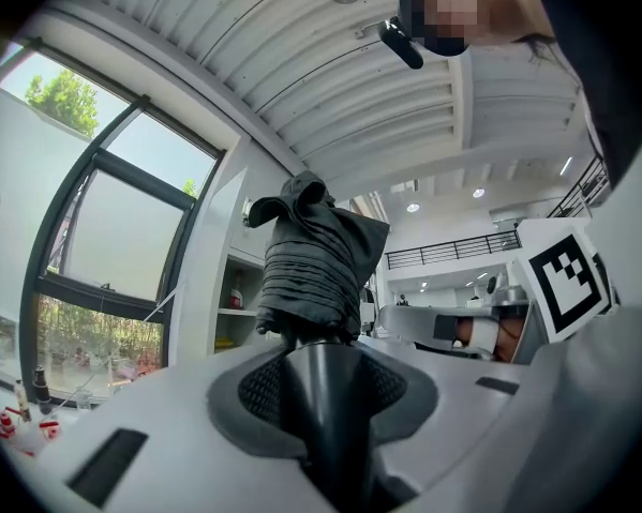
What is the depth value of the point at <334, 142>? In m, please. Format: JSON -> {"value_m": 1.572}
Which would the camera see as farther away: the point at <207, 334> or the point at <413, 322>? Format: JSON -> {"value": "point at <207, 334>"}
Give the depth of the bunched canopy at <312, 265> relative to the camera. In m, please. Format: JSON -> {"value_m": 0.098}
